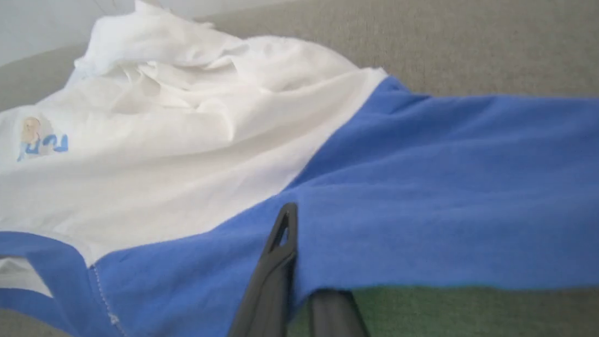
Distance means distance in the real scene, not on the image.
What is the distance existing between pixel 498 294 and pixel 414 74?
0.444ft

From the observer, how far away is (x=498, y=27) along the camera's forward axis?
195mm

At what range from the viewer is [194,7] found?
1.461ft

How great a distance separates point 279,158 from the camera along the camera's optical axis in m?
0.132

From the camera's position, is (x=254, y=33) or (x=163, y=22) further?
(x=254, y=33)

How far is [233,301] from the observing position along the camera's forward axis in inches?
3.83

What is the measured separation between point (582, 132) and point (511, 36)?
0.112 m

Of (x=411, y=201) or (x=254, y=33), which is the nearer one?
(x=411, y=201)

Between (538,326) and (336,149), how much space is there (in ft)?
0.353

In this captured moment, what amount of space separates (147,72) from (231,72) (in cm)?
6.1

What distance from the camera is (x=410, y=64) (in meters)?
0.186

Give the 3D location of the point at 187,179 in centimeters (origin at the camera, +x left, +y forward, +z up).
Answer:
(6.0, 14.3, -0.6)

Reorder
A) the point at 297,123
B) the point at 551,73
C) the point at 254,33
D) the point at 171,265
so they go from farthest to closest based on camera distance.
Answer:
1. the point at 254,33
2. the point at 551,73
3. the point at 297,123
4. the point at 171,265

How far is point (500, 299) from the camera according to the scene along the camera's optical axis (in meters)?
0.107

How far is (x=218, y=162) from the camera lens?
14.2 cm

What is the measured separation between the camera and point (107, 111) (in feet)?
0.588

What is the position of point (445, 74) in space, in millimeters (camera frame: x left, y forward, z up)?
(-94, 175, 61)

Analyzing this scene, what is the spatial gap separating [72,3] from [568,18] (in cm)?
69.0

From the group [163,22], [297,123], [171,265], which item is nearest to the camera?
[171,265]

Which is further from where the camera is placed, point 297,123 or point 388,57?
point 388,57

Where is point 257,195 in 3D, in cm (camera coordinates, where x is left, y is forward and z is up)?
(2.1, 13.1, -1.3)

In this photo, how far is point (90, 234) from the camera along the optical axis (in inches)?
5.44

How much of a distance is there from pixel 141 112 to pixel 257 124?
92 millimetres
